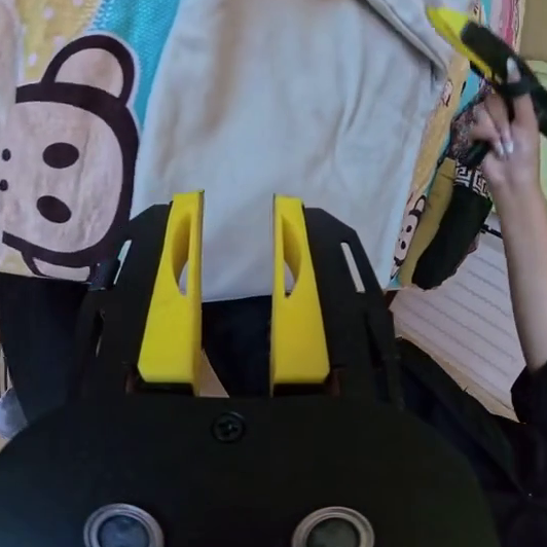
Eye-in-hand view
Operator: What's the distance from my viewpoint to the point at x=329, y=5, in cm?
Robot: 19.3 cm
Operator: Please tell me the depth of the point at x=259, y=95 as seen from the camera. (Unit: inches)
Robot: 8.0 in
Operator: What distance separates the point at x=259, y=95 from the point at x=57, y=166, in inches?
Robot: 6.4 in
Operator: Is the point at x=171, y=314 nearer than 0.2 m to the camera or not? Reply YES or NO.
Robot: YES
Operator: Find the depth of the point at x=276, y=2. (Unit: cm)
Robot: 16.6 cm
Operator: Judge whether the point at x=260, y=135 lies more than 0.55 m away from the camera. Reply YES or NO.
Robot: NO
